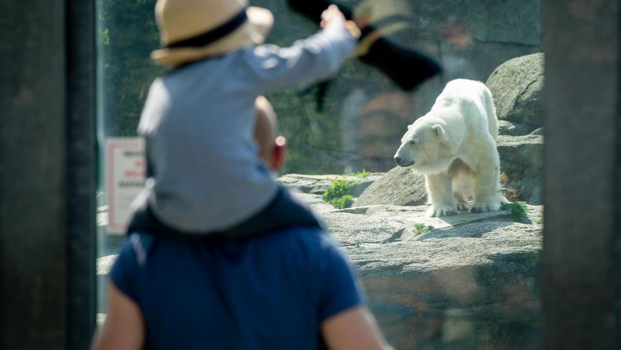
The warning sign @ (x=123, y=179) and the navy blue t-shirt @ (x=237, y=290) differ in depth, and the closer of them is the navy blue t-shirt.
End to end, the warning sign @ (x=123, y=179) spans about 0.27 meters.
